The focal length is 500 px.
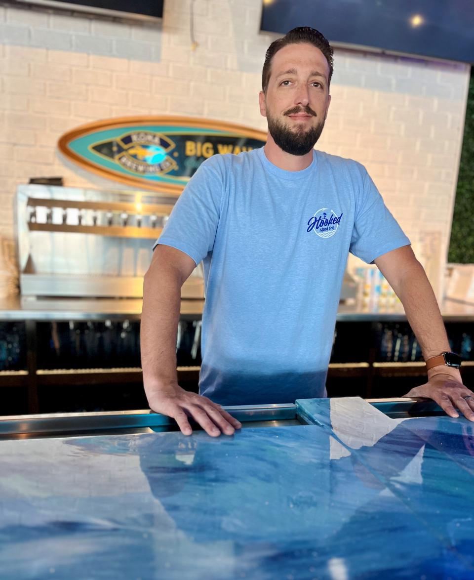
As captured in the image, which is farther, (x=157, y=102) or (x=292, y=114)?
(x=157, y=102)

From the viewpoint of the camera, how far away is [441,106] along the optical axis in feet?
12.1

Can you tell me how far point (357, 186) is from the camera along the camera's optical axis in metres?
1.58

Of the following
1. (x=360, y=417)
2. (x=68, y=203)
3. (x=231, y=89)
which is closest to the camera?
(x=360, y=417)

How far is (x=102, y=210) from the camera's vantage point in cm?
280

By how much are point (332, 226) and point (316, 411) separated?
2.07ft

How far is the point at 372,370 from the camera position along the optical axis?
302cm

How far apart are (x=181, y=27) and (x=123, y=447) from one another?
2.97 meters

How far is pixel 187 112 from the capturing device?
323cm

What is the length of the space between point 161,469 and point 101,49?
9.53 ft

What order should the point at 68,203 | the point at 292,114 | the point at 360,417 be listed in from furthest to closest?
the point at 68,203, the point at 292,114, the point at 360,417

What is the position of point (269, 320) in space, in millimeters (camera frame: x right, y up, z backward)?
(96, -89, -1458)

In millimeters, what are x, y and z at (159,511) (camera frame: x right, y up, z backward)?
(-107, -305, -690)

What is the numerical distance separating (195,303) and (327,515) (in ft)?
7.60

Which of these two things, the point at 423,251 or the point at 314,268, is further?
the point at 423,251

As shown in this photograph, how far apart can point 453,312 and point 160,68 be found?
2.37m

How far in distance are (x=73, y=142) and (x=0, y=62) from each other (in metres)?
0.59

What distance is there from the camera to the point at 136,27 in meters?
3.06

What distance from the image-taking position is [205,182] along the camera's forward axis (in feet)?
4.66

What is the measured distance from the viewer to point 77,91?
9.93ft

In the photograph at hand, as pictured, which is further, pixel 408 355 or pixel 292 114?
pixel 408 355

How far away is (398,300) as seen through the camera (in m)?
3.29

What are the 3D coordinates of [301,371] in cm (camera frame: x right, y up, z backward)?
(20, -25, -152)
